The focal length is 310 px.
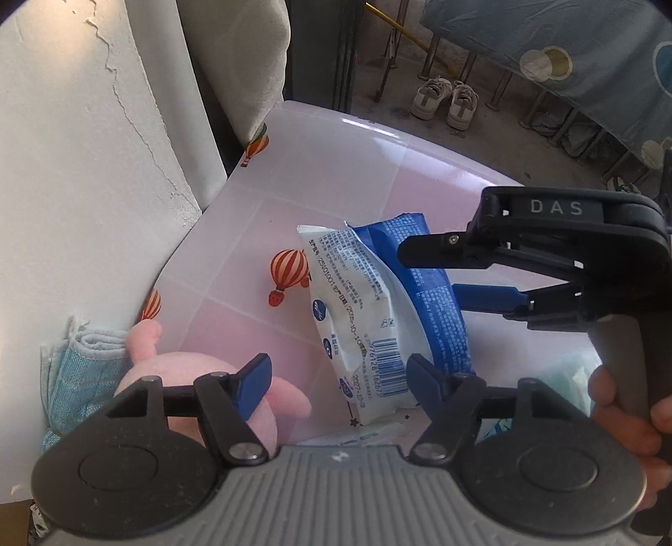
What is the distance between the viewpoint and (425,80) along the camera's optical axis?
40.51 inches

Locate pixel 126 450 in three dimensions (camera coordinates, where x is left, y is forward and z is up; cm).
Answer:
(4.7, 5.1, -3.7)

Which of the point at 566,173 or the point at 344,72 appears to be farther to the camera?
the point at 566,173

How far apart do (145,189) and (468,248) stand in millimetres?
193

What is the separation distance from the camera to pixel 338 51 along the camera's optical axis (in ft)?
1.444

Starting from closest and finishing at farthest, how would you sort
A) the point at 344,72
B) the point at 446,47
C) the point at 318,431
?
the point at 318,431, the point at 344,72, the point at 446,47

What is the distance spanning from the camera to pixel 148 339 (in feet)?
0.504

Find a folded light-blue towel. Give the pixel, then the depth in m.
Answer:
(80, 366), 0.130 m

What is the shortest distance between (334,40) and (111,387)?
1.816 feet

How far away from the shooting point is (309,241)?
185 millimetres

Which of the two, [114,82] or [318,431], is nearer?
[114,82]

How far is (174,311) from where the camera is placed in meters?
0.212

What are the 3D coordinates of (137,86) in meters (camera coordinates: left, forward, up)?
(0.109, 0.118, 0.109)

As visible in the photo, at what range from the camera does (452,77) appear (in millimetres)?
1006

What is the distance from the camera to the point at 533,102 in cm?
91.5

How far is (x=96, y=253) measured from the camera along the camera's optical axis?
5.81 inches

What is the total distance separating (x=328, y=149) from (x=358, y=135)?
36mm

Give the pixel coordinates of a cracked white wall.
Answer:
[75, 168]

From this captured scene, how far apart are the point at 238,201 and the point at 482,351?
0.228 meters
